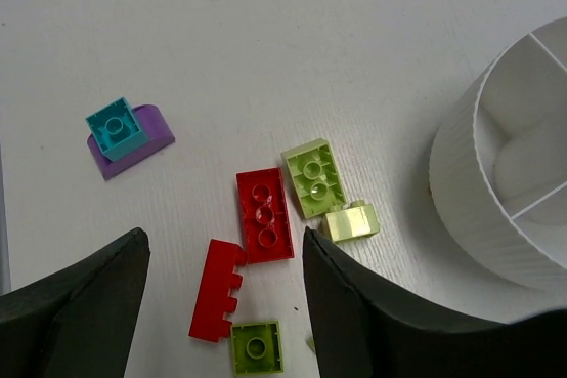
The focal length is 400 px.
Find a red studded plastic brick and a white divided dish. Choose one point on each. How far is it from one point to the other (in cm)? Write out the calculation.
Red studded plastic brick: pixel (265, 219), depth ≈ 27.8 cm
White divided dish: pixel (499, 157), depth ≈ 25.7 cm
Offset across the image ≈ 15.6 cm
Depth offset = 27.8 − 25.7 = 2.1 cm
Distance = √(offset across the image² + depth offset²) = √(15.6² + 2.1²) = 15.7 cm
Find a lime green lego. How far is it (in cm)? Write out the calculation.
Position in the image: (310, 162)
Edges: (294, 185), (337, 170)
Span in the image = √((337 − 294)² + (185 − 170)²) = 46 px
Actual span ≈ 3.2 cm
Distance from the camera = focal length × actual span ÷ span in the image = 400 × 3.2 ÷ 46 = 27.8 cm
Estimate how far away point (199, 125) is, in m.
0.32
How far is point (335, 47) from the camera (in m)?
0.32
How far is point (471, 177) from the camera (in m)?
0.20
